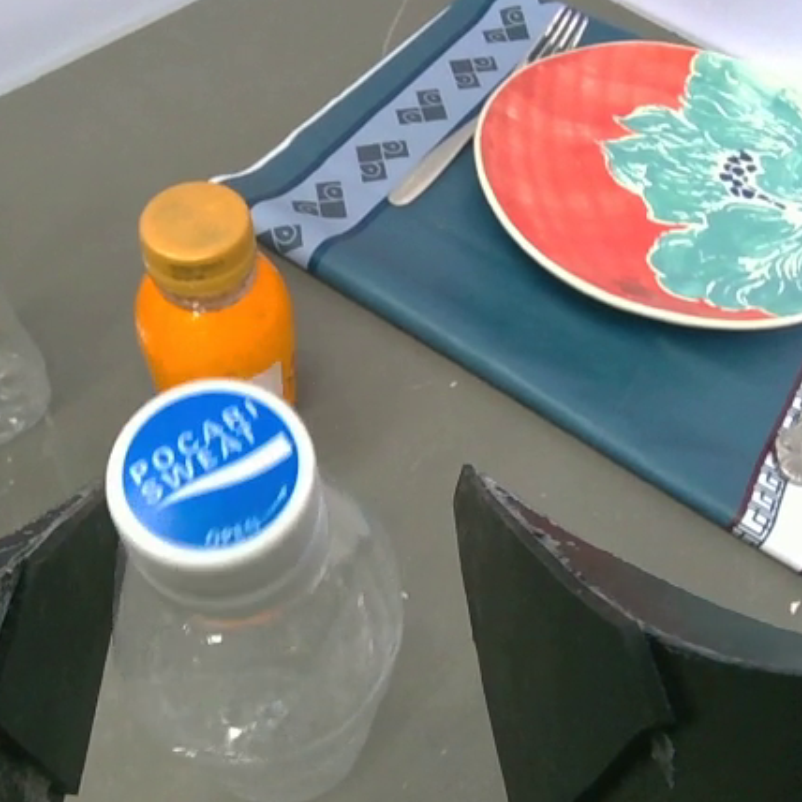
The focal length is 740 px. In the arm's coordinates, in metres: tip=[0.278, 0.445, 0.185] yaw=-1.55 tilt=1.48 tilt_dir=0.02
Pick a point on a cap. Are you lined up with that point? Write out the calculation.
Cap: pixel (210, 478)
Spot straight below the gripper: (303, 684)
Error right in the picture: about -0.010 m
Error up in the picture: about -0.021 m (measured in the arm's xy plane; from this camera angle, the point appears above the landing spot)
Picture right, in the arm's axes = (cos(yaw), sin(yaw)) = (cos(-1.55), sin(-1.55)) = (0.021, -1.000)
Picture up, in the arm's axes = (-sin(yaw), cos(yaw)) = (1.000, 0.021)
Move = error right * picture right + error up * picture up = -0.010 * (0.021, -1.000) + (-0.021) * (1.000, 0.021) = (-0.021, 0.010) m
New position = tip + move = (0.278, 0.445) + (-0.021, 0.010) = (0.257, 0.455) m
Length of the move = sqrt((-0.021)^2 + 0.010^2) = 0.023 m
Lined up (within 0.02 m)? 0.023 >= 0.02, so no
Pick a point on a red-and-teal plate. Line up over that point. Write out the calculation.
Red-and-teal plate: pixel (684, 188)
Spot straight below the gripper: (303, 684)
Error right in the picture: about 0.211 m
Error up in the picture: about 0.257 m
Picture right, in the arm's axes = (cos(yaw), sin(yaw)) = (cos(-1.55), sin(-1.55)) = (0.021, -1.000)
Picture up, in the arm's axes = (-sin(yaw), cos(yaw)) = (1.000, 0.021)
Move = error right * picture right + error up * picture up = 0.211 * (0.021, -1.000) + 0.257 * (1.000, 0.021) = (0.261, -0.206) m
New position = tip + move = (0.278, 0.445) + (0.261, -0.206) = (0.539, 0.239) m
Length of the move = sqrt(0.261^2 + (-0.206)^2) = 0.333 m
Already lined up (within 0.02 m)? 0.333 >= 0.02, so no
